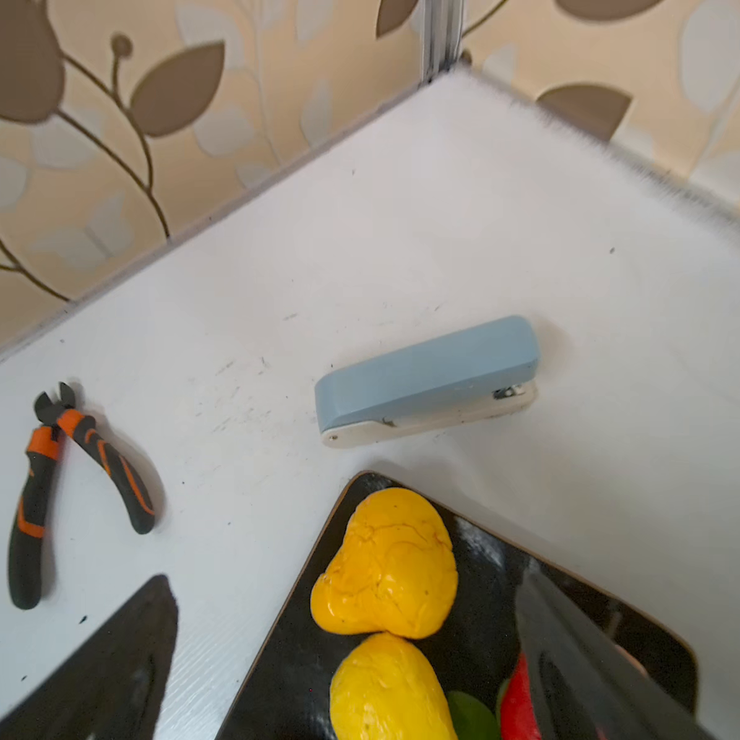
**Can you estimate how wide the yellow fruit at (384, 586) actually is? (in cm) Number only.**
6.0

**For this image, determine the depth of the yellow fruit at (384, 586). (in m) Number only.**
0.203

